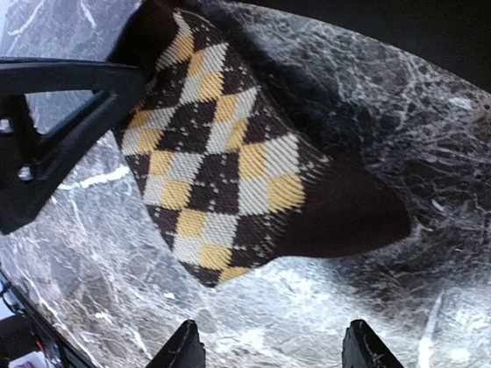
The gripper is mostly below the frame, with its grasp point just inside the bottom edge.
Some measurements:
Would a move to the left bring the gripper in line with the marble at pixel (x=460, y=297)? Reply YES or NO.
NO
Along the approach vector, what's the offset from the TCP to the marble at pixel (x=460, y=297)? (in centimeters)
1.5 centimeters ahead.
